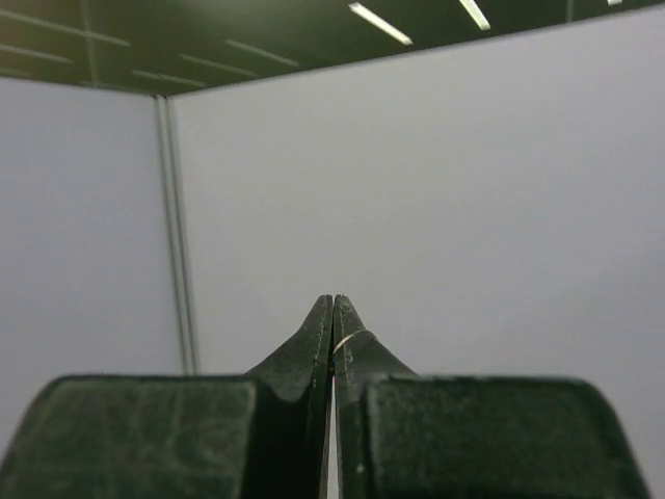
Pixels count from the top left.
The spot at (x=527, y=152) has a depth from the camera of 21.3 in.
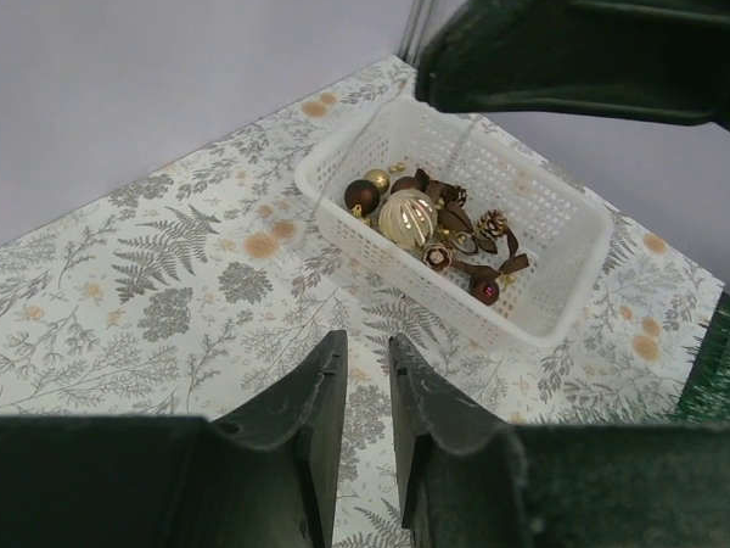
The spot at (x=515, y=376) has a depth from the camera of 22.3 in.
